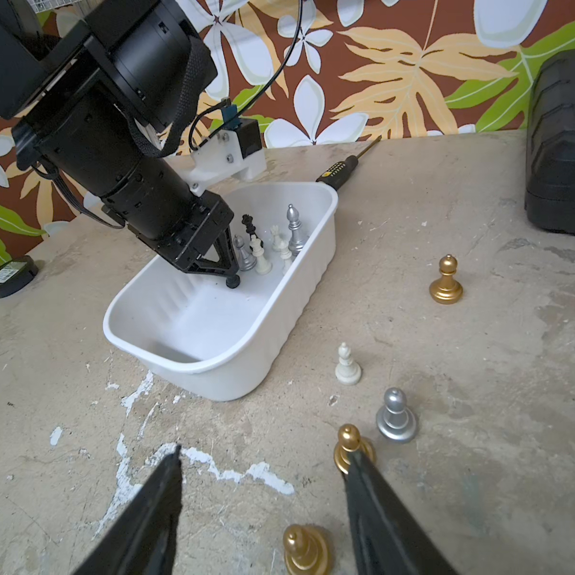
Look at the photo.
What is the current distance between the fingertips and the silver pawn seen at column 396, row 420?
14.5 centimeters away.
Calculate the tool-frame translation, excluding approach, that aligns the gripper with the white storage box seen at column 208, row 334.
Shift 5.7 centimeters to the left and 10.1 centimeters down.
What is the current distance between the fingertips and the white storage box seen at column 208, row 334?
24.3 centimeters away.
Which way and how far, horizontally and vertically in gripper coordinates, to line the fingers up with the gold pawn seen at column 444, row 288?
In the end effector's frame, pointing the fingers straight at the gold pawn seen at column 444, row 288 calls for a shift of 15.3 centimeters to the right and 3.6 centimeters down.
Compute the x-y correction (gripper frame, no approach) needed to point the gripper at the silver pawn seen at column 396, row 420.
Aligning the claw with the silver pawn seen at column 396, row 420 in the gripper's own frame takes 8.5 centimeters to the right and 7.7 centimeters down.
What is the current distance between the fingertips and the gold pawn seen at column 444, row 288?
24.2 centimeters away.
